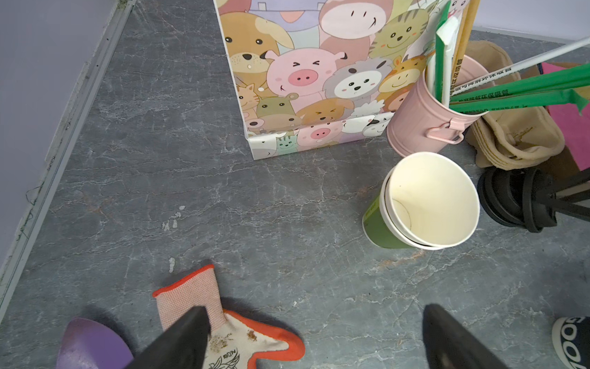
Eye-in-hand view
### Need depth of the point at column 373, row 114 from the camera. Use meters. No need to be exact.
around 0.32 meters

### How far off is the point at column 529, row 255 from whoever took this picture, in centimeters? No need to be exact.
around 32 centimeters

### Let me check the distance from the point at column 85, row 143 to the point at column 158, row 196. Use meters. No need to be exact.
around 0.13 meters

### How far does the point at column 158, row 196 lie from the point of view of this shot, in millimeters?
around 334 millimeters

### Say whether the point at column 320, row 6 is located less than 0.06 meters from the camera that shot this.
no

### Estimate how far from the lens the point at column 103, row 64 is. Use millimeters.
around 404 millimeters

